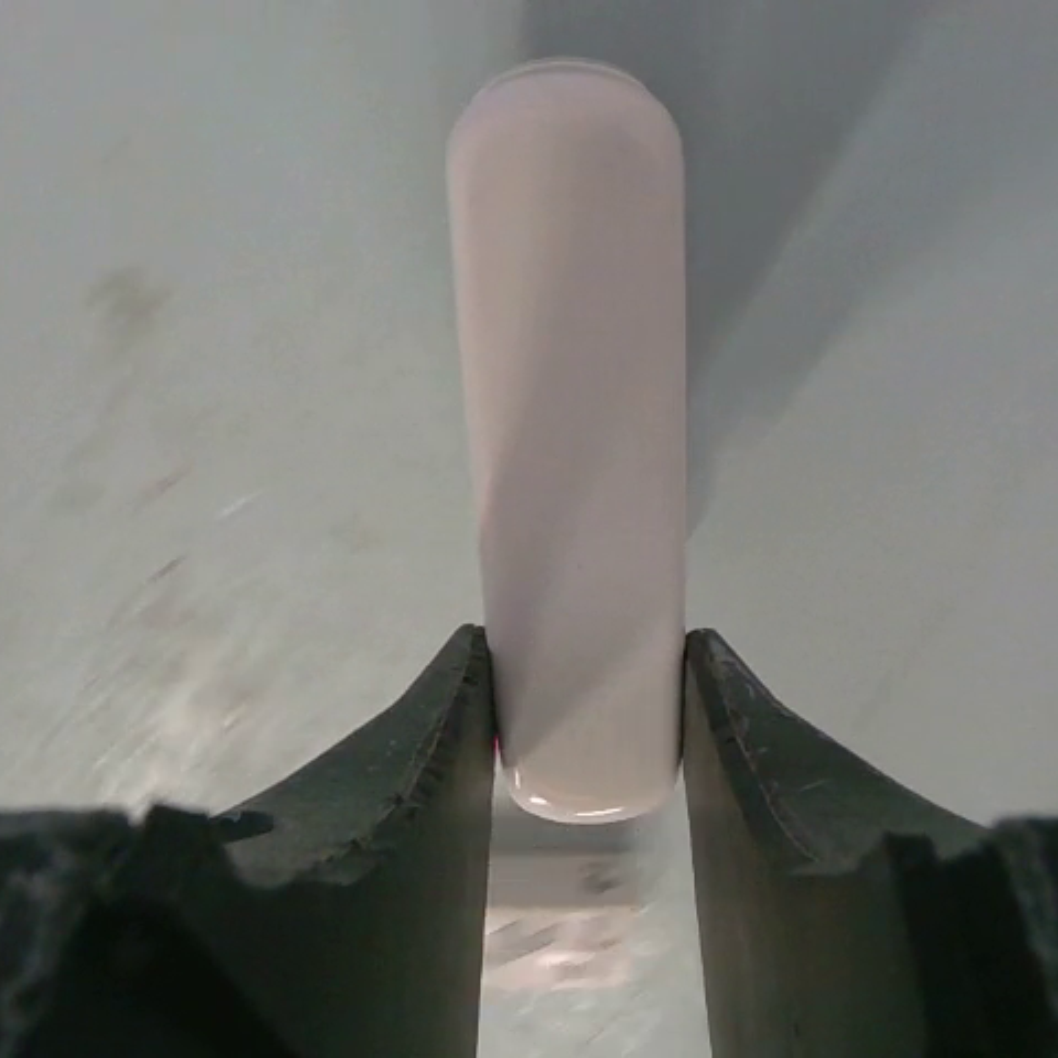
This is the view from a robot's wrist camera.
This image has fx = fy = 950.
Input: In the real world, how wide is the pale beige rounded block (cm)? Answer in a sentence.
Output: Edge to edge, the pale beige rounded block spans 2.7 centimetres.
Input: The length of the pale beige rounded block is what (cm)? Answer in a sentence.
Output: At its longest, the pale beige rounded block measures roughly 10.4 centimetres.
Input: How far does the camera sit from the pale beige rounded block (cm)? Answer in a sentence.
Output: The distance from the camera to the pale beige rounded block is 10.5 centimetres.
